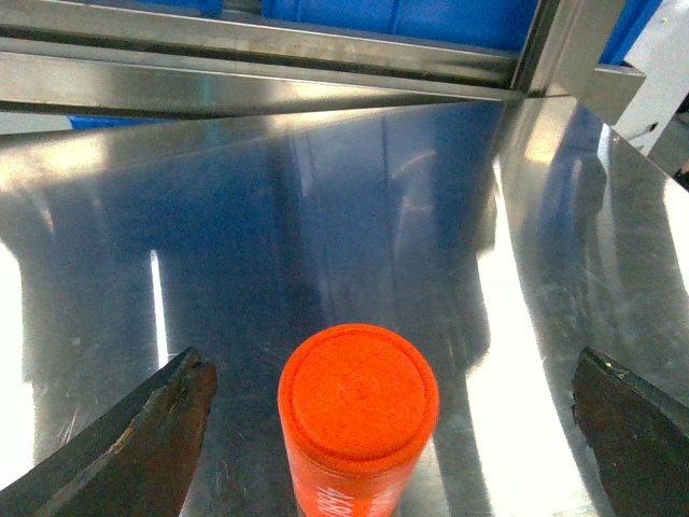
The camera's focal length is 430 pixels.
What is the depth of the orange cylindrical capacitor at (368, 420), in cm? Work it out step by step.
Actual size ≈ 4.3 cm
Opposite edges: (280, 420), (436, 420)
Size in pixels = 436 - 280 = 156 px
Depth = focal length * actual size / size in pixels = 430 * 4.3 / 156 = 11.9 cm
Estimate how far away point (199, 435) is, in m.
0.094
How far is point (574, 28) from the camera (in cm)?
41.9
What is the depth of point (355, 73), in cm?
44.5
